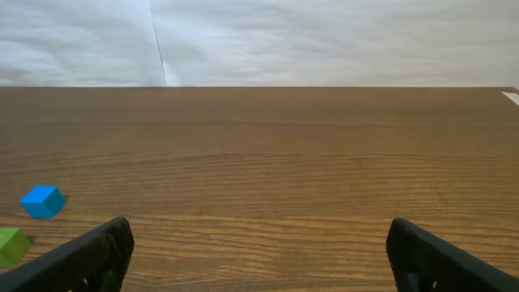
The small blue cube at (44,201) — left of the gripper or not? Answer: Yes.
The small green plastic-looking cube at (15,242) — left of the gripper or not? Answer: Yes.
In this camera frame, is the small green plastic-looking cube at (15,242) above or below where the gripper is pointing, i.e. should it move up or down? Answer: down
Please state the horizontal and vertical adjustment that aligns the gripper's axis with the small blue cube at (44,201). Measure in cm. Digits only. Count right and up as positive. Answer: (-24.3, -11.8)
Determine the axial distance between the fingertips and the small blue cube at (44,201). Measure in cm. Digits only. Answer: 15.4
